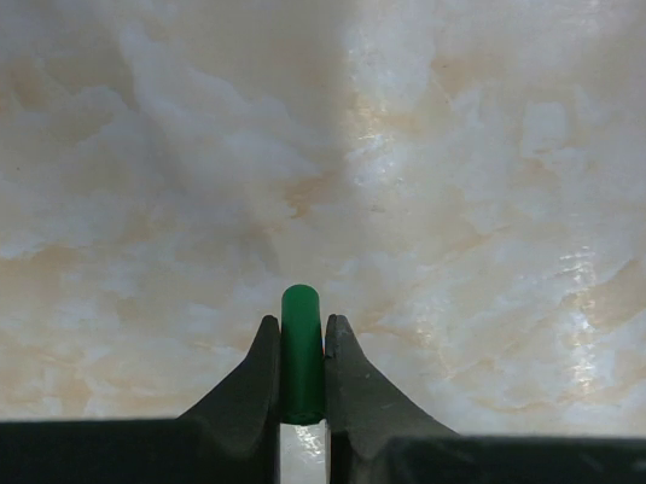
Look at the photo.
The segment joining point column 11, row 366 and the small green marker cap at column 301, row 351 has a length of 132mm.
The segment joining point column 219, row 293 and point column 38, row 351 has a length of 74mm.
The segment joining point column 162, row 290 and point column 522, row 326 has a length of 133mm.
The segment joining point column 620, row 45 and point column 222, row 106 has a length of 110mm.
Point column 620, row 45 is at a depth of 145mm.
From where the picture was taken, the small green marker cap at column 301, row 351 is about 126mm away.
